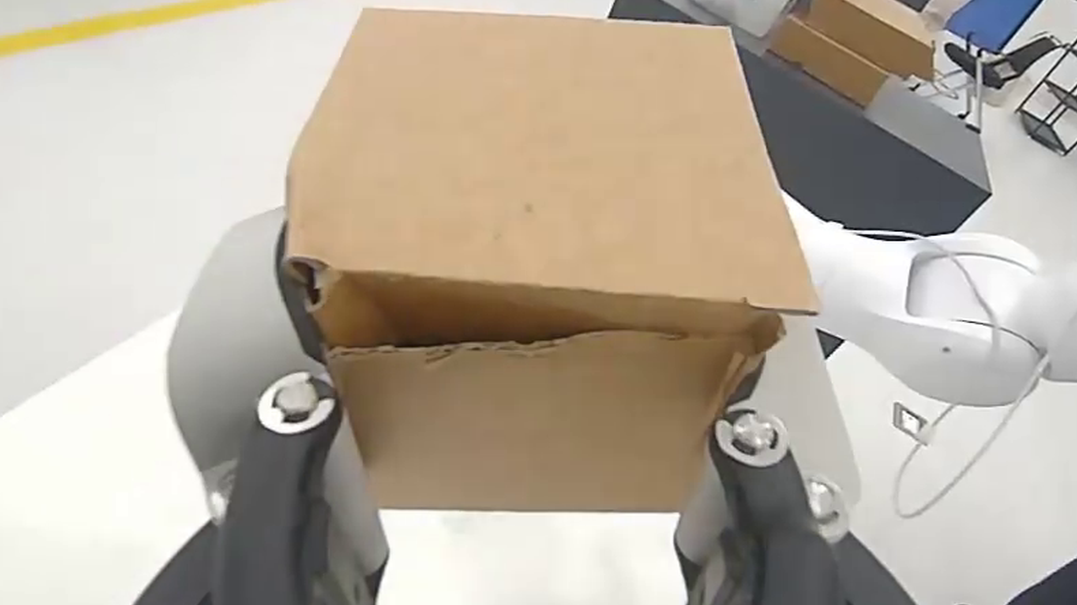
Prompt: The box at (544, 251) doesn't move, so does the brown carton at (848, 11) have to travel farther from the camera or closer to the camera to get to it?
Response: closer

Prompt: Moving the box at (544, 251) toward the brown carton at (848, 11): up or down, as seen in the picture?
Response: up

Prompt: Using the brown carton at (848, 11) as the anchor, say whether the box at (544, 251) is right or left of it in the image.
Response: left

